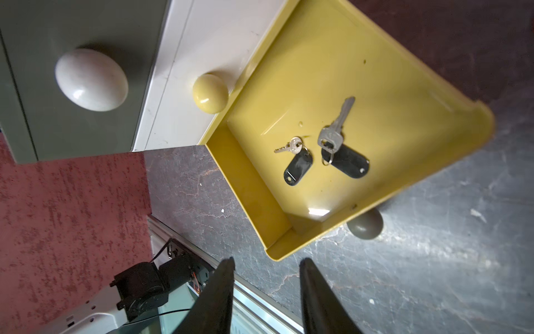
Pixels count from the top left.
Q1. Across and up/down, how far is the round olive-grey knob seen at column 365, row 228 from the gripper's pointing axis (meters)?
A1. right by 0.083 meters, down by 0.026 meters

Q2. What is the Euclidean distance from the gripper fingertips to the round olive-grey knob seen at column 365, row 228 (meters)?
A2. around 0.102 meters

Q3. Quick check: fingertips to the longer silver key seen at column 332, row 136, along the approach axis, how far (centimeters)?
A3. around 12.4 centimeters

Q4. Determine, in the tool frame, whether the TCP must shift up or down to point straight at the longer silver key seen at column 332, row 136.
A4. up

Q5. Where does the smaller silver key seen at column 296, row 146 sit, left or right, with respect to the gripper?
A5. right

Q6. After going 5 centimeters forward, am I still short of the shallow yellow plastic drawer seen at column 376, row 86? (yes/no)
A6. yes

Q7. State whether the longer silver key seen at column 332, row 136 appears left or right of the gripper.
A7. right

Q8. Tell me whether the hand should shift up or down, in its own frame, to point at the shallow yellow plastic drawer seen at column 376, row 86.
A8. up

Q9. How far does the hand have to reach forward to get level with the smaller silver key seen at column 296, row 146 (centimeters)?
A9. around 14.7 centimeters

